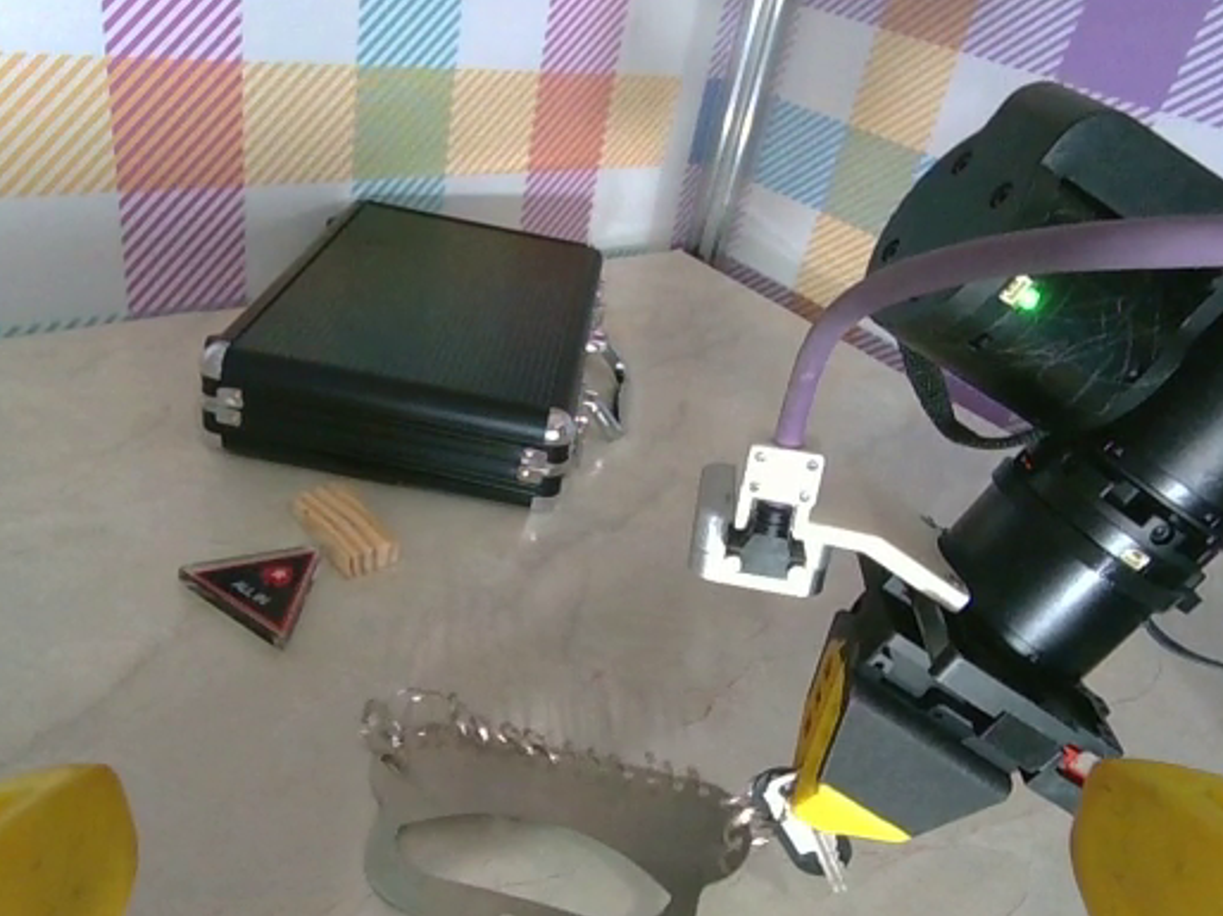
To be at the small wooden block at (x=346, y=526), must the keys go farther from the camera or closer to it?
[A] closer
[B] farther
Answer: [B]
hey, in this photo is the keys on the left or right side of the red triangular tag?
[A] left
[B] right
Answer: [B]
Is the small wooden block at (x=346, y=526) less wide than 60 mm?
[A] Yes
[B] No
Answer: [A]
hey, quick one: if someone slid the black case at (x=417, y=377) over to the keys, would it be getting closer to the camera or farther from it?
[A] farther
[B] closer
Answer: [B]
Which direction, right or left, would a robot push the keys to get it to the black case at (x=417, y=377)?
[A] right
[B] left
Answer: [B]
